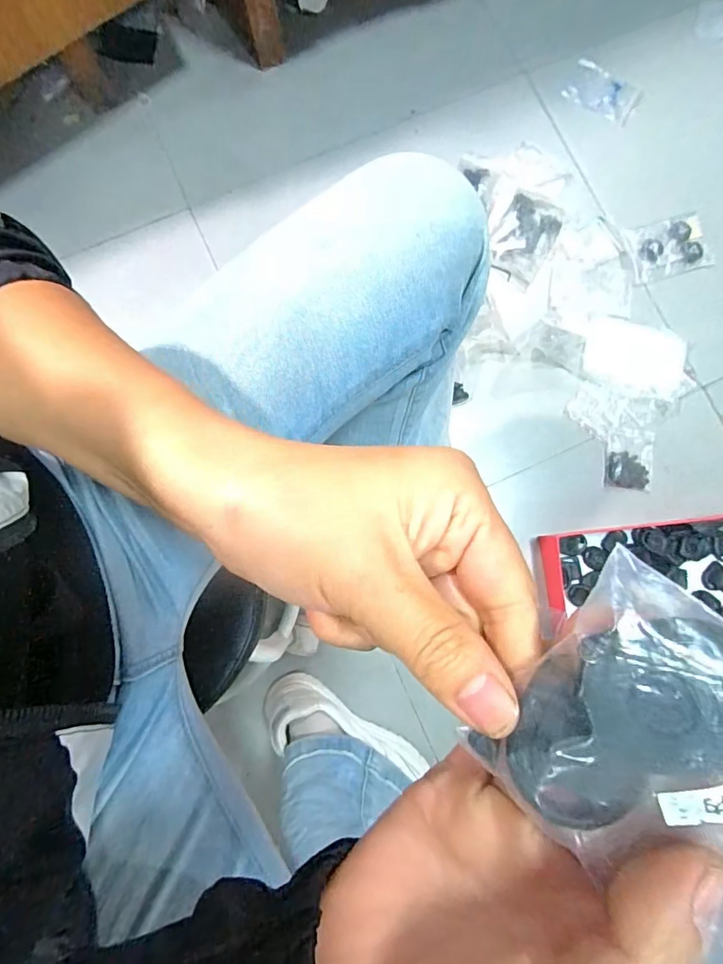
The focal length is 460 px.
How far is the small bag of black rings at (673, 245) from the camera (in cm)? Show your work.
Edges: (629, 259), (703, 237)
Real size ≈ 11.9 cm
Apparent size = √((703 - 629)² + (259 - 237)²) = 77 px
Distance from the camera = focal length · real size / apparent size = 460 · 11.9 / 77 = 71.1 cm
